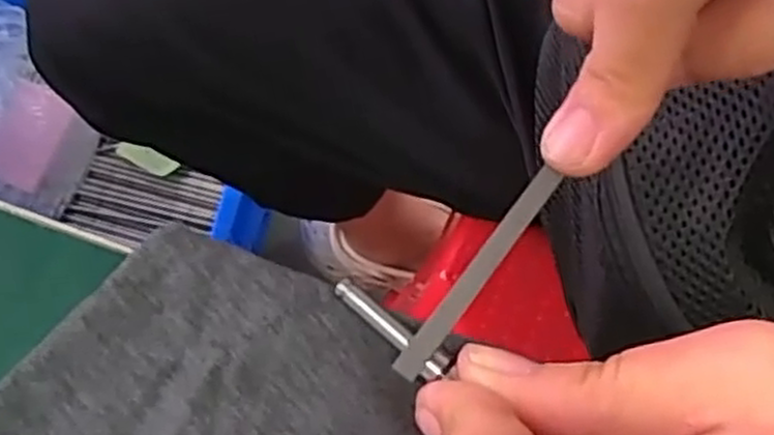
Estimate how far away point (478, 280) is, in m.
0.163
